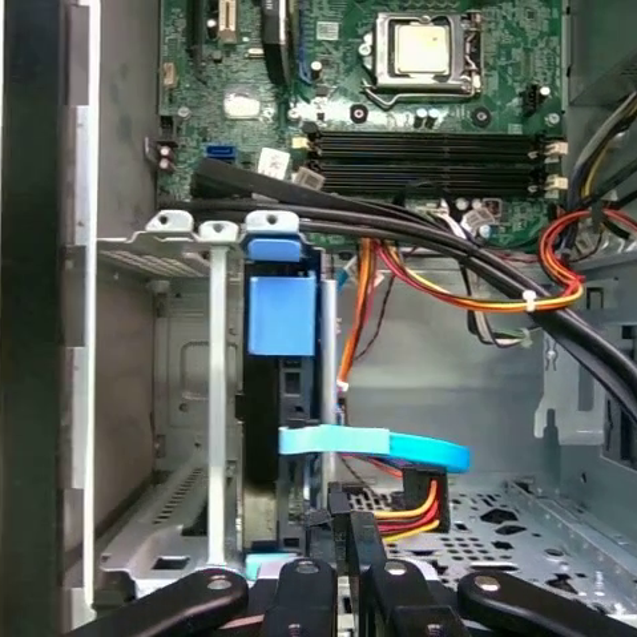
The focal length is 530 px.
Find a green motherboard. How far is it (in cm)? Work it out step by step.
Pixel: (220, 95)
Edge pixels: (158, 99), (561, 99)
Size in pixels = 561 - 158 = 403 px
Physical size ≈ 24.7 cm
Depth = focal length * physical size / size in pixels = 530 * 24.7 / 403 = 32.5 cm
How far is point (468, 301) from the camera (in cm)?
24.0
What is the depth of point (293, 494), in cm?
18.1
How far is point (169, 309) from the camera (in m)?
0.329
